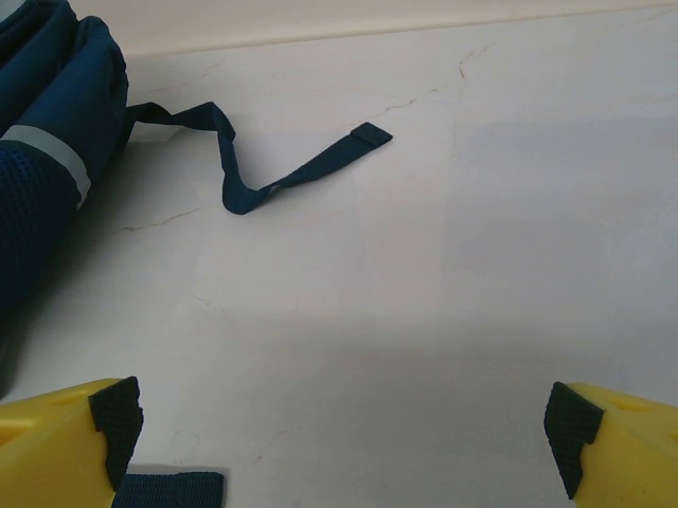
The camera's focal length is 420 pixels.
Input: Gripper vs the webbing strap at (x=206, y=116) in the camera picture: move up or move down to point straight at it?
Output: Shift up, then it points at the webbing strap at (x=206, y=116).
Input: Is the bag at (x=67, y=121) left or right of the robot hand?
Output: The bag at (x=67, y=121)? left.
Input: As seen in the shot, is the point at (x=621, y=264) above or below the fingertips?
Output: In the shot, the point at (x=621, y=264) is above the fingertips.
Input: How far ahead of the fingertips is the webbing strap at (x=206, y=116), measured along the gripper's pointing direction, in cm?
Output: 23.6 cm more.
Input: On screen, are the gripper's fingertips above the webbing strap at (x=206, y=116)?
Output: No.
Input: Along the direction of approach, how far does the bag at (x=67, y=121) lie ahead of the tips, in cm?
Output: Still 14.5 cm.
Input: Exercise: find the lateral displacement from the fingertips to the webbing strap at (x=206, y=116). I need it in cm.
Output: Roughly 9.6 cm to the left for the webbing strap at (x=206, y=116).
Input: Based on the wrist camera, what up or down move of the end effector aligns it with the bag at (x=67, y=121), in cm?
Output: Target offset 3.9 cm up.
